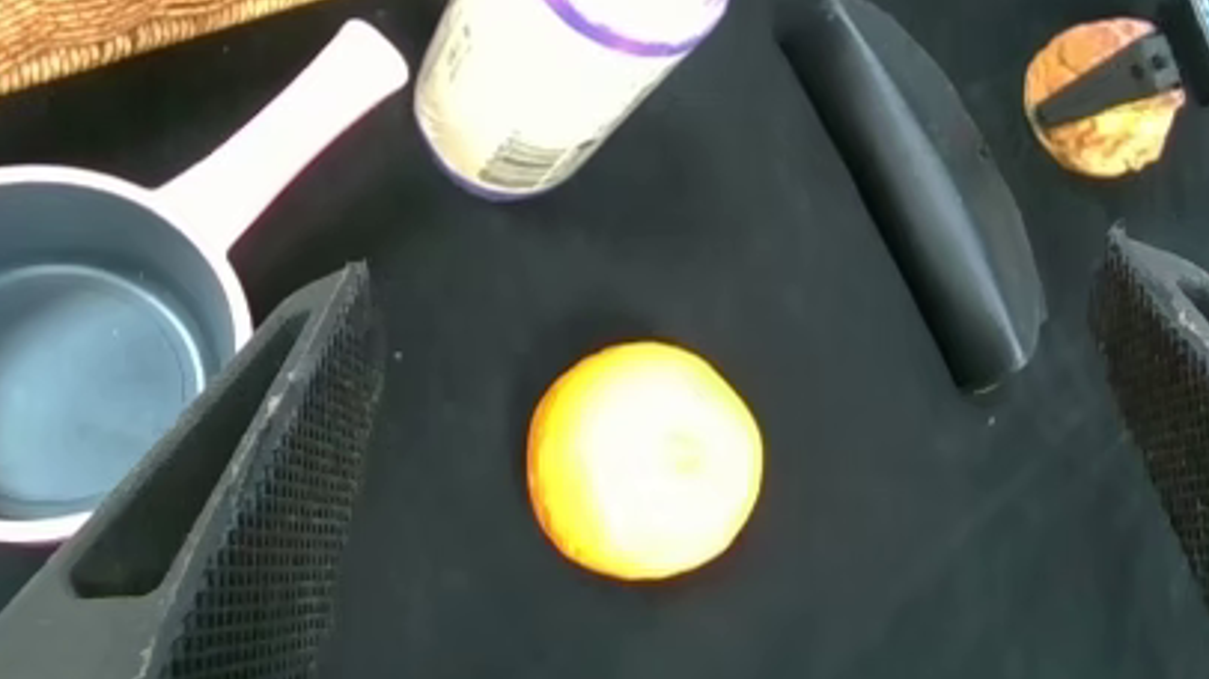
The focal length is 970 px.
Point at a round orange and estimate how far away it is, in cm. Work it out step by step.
Location: (650, 466)
Edge pixels: (644, 340), (644, 582)
Apparent size = 582 − 340 = 242 px
Physical size ≈ 7.3 cm
Depth = focal length × physical size ÷ apparent size = 970 × 7.3 ÷ 242 = 29.3 cm
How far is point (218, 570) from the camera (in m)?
0.076
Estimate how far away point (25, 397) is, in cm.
25.5
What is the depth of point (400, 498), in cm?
29.3
